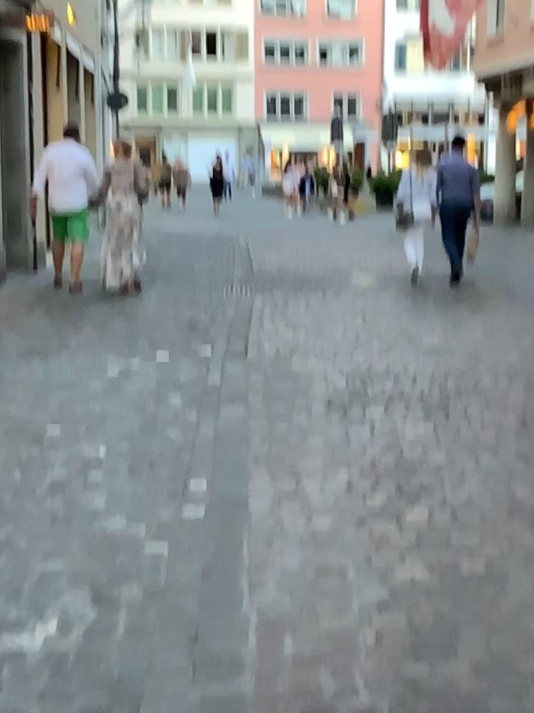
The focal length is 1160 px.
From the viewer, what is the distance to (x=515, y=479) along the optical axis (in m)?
4.31

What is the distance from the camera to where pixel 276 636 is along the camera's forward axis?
10.6 feet

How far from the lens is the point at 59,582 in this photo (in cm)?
376

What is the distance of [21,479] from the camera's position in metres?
4.87

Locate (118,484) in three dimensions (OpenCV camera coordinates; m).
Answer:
(-0.60, 0.52, 4.76)

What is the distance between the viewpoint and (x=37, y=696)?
294 cm

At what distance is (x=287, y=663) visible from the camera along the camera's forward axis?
3.10 m

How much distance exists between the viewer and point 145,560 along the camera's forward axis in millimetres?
3959

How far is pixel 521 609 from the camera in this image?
3.35m

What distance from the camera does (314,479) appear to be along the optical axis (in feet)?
14.8
